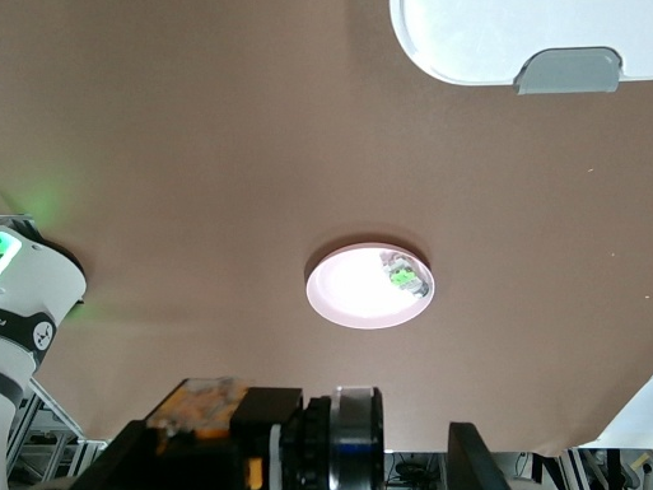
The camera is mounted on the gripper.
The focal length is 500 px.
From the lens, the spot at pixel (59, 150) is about 0.569 m away.
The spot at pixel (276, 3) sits 0.448 m from the camera.
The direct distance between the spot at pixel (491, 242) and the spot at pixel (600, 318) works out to 0.277 m.
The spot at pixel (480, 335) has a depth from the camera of 0.817 m.
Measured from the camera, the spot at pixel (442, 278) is 0.713 m away.
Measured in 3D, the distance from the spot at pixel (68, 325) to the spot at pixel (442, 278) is 0.616 m.
